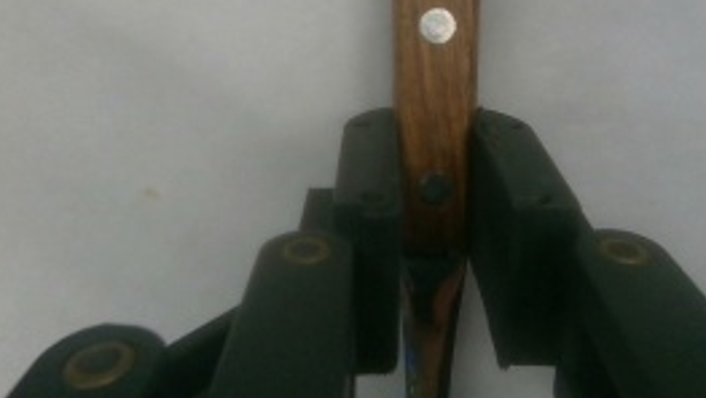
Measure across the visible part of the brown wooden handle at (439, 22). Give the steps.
Real size ≈ 1.1 cm
Edges: (395, 22), (476, 22)
Apparent size = 476 − 395 = 81 px
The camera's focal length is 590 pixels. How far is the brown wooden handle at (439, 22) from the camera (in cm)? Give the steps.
Depth = focal length × real size / apparent size = 590 × 1.1 / 81 = 8.0 cm
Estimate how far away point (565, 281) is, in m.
0.070
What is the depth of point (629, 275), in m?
0.063
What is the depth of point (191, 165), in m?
0.115
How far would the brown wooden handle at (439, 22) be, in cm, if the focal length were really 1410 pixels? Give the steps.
Depth = focal length × real size / apparent size = 1410 × 1.1 / 81 = 19.1 cm
